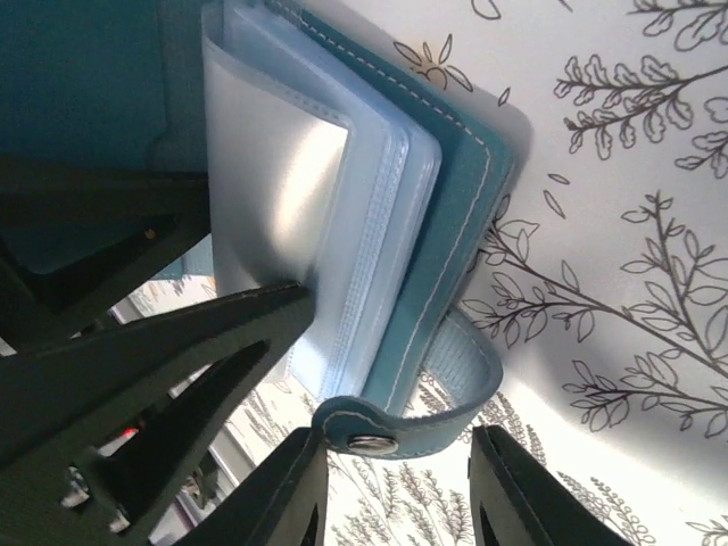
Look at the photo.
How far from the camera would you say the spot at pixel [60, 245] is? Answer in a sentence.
The camera is separated from the spot at pixel [60, 245] by 14.0 cm.
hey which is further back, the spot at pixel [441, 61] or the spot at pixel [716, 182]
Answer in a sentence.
Comparing the spot at pixel [716, 182] and the spot at pixel [441, 61], the more distant object is the spot at pixel [441, 61].
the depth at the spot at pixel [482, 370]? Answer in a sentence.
The spot at pixel [482, 370] has a depth from the camera of 10.4 cm.
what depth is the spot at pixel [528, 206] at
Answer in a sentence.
The z-distance from the camera to the spot at pixel [528, 206] is 8.6 cm.
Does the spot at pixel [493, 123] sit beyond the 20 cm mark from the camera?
no
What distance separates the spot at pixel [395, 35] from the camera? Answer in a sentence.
The distance from the camera to the spot at pixel [395, 35] is 9.3 cm.
